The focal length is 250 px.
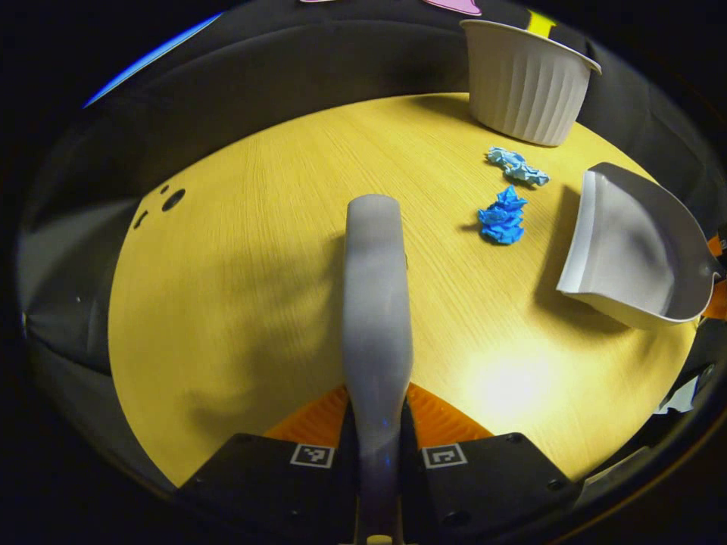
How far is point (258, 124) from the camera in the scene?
0.331 m

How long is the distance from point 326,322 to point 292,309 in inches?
1.13

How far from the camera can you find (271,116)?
1.059 ft

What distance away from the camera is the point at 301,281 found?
0.182 meters

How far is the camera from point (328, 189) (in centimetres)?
23.1

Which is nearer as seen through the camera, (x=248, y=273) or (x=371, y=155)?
(x=248, y=273)

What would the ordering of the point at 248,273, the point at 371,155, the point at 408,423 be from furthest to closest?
the point at 371,155 → the point at 248,273 → the point at 408,423

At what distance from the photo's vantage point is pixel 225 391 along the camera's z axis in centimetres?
14.4

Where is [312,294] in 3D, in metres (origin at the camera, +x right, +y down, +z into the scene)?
(-0.038, 0.019, 0.176)

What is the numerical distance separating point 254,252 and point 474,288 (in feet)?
0.611

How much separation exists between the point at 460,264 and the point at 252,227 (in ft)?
0.638

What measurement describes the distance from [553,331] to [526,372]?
4.2 cm

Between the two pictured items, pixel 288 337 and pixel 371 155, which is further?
pixel 371 155

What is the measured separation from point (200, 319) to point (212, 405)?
85 mm

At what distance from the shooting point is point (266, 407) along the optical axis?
0.137 m

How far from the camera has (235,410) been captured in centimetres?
13.6

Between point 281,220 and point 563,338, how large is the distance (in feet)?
0.884

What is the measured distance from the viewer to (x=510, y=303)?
152 mm

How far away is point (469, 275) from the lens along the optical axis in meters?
0.166

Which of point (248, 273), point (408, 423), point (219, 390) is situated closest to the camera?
point (408, 423)

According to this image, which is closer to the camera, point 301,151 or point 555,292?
point 555,292

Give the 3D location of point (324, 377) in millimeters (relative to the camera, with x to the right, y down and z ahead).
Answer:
(-27, 78, 145)

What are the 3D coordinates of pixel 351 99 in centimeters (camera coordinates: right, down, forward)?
(-2.9, -37.6, 35.0)
